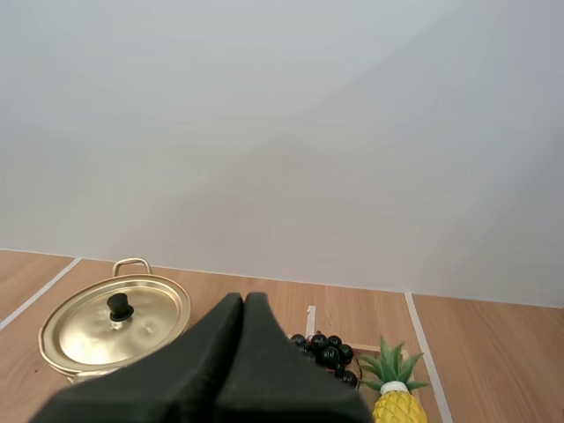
[request] Seen from the camera, which is farther off, the surface at [424, 76] or the surface at [292, 294]?
(a) the surface at [292, 294]
(b) the surface at [424, 76]
[reply] a
[request] Give the depth of the surface at [263, 209] relative to the camera.
(a) 55.5 centimeters
(b) 79.5 centimeters
[reply] a
[request] For this photo, is the surface at [55, 305] or the surface at [500, 388] closer to the camera?
(a) the surface at [500, 388]
(b) the surface at [55, 305]
[reply] a
[request] For this image, determine the depth of the surface at [501, 368].
(a) 13.8 centimeters
(b) 45.8 centimeters
(c) 25.2 centimeters
[reply] b
[request] Quick one: depth of the surface at [450, 220]?
(a) 52.5 centimeters
(b) 20.5 centimeters
(c) 84.0 centimeters
(d) 32.8 centimeters
[reply] a
[request] What is the Euclidean distance between the surface at [501, 368] and the surface at [55, 305]?
(a) 16.0 centimeters
(b) 32.7 centimeters
(c) 66.7 centimeters
[reply] c
